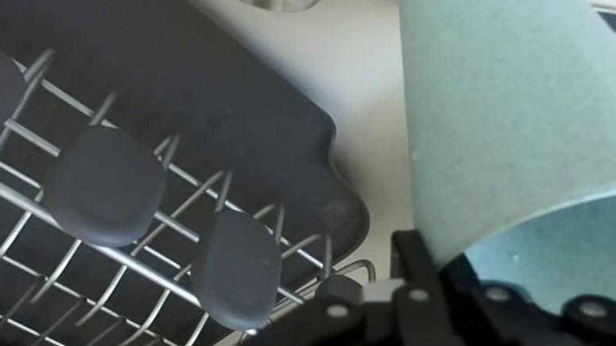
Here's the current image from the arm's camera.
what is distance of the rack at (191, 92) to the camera 29.9 centimetres
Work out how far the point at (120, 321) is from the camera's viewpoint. 43.0 centimetres
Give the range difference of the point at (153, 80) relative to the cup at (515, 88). 15.5 centimetres
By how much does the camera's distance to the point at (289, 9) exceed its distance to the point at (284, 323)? 15.6 centimetres
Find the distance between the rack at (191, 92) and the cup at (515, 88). 19.3 centimetres
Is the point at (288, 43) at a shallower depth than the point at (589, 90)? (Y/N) N
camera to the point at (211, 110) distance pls 30.3 centimetres
